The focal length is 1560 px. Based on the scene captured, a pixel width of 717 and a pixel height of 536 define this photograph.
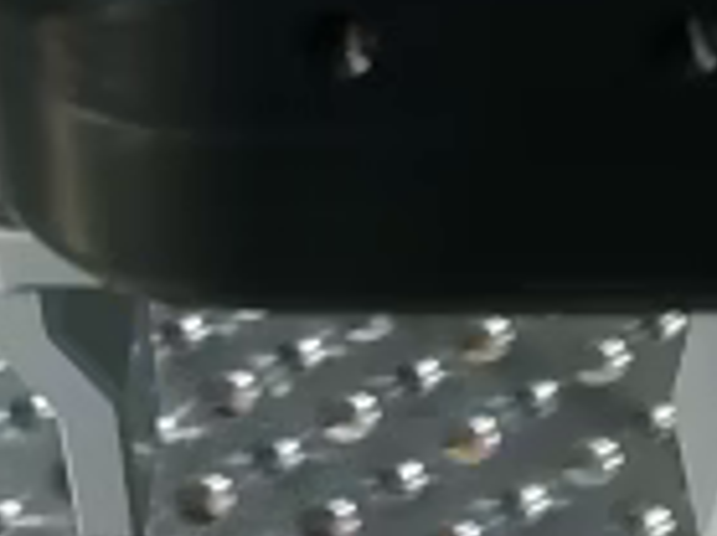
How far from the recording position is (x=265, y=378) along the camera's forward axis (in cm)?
25.7

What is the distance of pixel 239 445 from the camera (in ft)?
0.817

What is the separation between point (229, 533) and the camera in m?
0.240

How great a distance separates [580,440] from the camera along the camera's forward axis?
0.256 m

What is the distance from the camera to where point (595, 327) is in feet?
0.886

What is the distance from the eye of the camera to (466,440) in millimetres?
256
